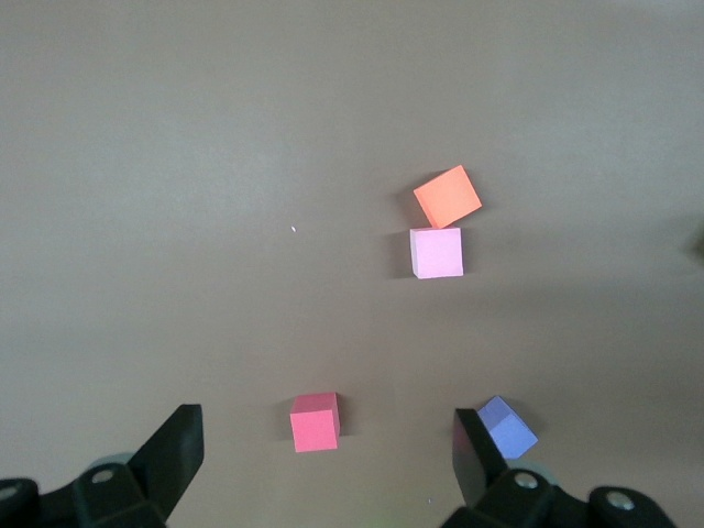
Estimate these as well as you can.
Could you estimate how far the pale pink foam cube near <438, 252> is from the camera, in centimetres? Number only.
=> 55.8
Compute the depth of the purple foam cube near <508, 428> in camera coordinates. Use centimetres. Number only.
=> 60.2
What's the minimum gripper opening that fits around the crimson-red foam cube near <315, 421>, in centimetres? Number only.
=> 6.8
Is the pale pink foam cube near <438, 252>'s width under 10 centimetres?
=> Yep
How broad is the orange foam cube near <448, 196>, in centimetres? Number only.
=> 7.2
Distance, the crimson-red foam cube near <315, 421> to the pale pink foam cube near <438, 252>, in centimetres? Number only.
=> 29.2
